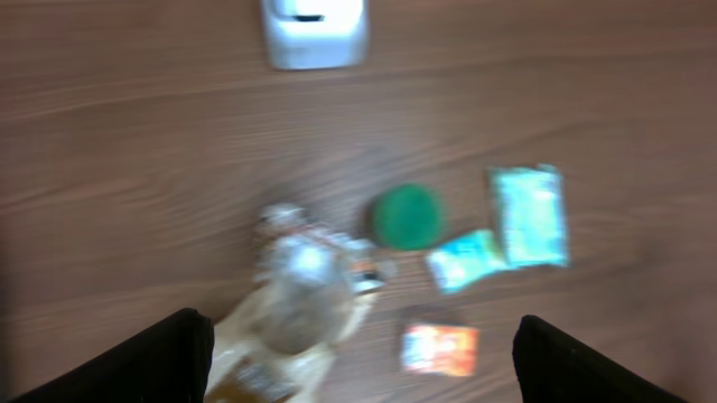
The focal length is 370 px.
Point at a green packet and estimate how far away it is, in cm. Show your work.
Pixel: (527, 188)
Edges: (525, 168), (534, 265)
Span in pixels = sqrt((534 - 525)^2 + (265 - 168)^2) = 97 px
Physical span ≈ 11.8 cm
Distance = focal length * physical span / span in pixels = 370 * 11.8 / 97 = 45.0 cm
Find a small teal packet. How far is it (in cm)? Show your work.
Pixel: (466, 259)
Edges: (434, 275), (497, 247)
Span in pixels = sqrt((497 - 434)^2 + (275 - 247)^2) = 69 px
Physical span ≈ 8.1 cm
Distance = focal length * physical span / span in pixels = 370 * 8.1 / 69 = 43.4 cm
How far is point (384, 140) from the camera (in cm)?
44.2
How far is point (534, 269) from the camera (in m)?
0.45
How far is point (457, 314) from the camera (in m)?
0.43
